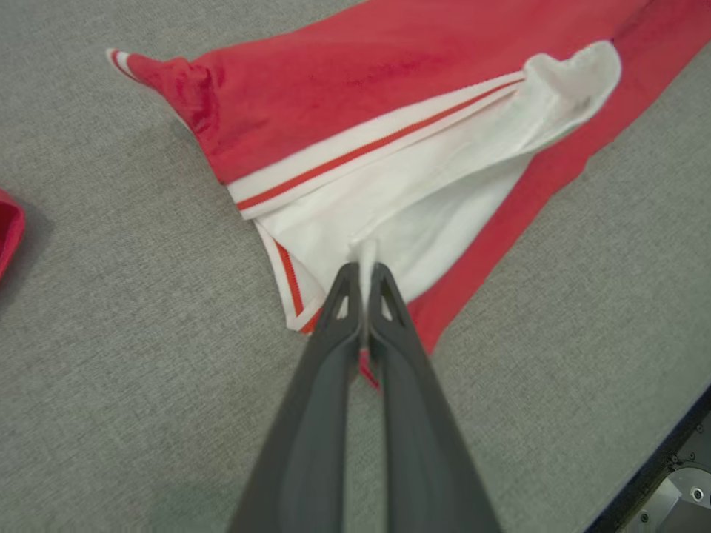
Estimate the distance between the camera and point (64, 49).
(A) 9.3 cm
(B) 18.7 cm
(C) 13.2 cm
(D) 6.6 cm
Answer: B
Find the depth of point (515, 352).
(A) 16.3 cm
(B) 42.6 cm
(C) 26.3 cm
Answer: A
camera to point (31, 380) distance pls
(A) 29.6 cm
(B) 14.1 cm
Answer: B
Depth reading at point (278, 341)?
(A) 4.4 cm
(B) 8.2 cm
(C) 2.4 cm
(D) 15.2 cm
Answer: D
How far are point (621, 385) and point (416, 55) from each other?
(A) 18.6 cm
(B) 11.3 cm
Answer: A
At what distance from the camera does point (416, 55) appear?
(A) 17.6 cm
(B) 10.1 cm
(C) 5.8 cm
(D) 3.4 cm
Answer: A
From where this photo was taken, how far away is point (244, 319)?
(A) 25.9 cm
(B) 15.3 cm
Answer: B
